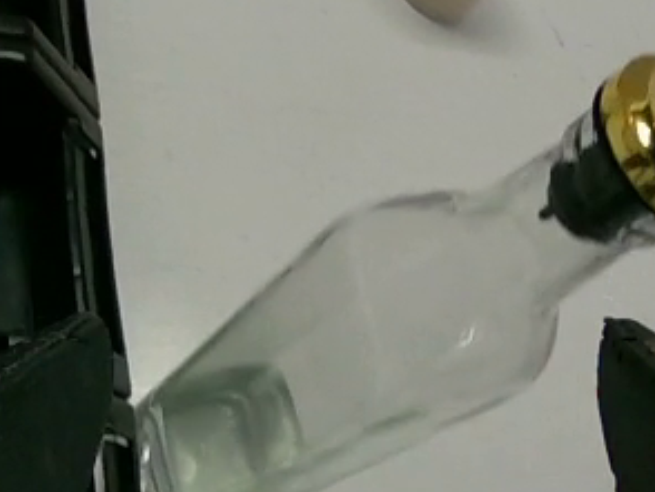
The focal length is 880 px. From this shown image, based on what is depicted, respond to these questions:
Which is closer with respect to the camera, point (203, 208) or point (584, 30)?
point (203, 208)

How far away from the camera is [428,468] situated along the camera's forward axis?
0.417 metres

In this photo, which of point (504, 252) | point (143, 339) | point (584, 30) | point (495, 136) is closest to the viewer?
point (504, 252)

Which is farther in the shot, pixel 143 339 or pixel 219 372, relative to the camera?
pixel 143 339

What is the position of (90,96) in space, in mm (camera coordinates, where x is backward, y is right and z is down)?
(-365, -97, -61)

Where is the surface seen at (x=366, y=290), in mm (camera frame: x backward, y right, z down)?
(-206, 9, 10)

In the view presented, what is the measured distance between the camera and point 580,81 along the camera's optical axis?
0.630m

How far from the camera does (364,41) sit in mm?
530

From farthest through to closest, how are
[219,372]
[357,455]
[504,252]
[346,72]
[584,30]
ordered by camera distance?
[584,30] → [346,72] → [219,372] → [357,455] → [504,252]

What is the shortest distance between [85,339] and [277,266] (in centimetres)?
28.7

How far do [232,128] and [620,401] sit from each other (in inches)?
13.47

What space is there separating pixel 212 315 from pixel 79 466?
26.1 centimetres

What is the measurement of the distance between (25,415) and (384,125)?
40.6 cm

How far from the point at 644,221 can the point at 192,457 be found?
0.184 m

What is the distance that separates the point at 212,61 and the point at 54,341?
0.352 metres

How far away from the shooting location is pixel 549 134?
583 millimetres

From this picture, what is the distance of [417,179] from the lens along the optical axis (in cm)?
50.2

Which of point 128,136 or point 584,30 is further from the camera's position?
point 584,30

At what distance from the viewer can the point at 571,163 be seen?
164 mm

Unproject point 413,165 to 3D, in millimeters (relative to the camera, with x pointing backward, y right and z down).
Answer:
(-504, 50, -46)

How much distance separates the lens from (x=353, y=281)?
208mm

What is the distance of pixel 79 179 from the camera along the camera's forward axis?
344 millimetres

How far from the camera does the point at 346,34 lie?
52.5cm
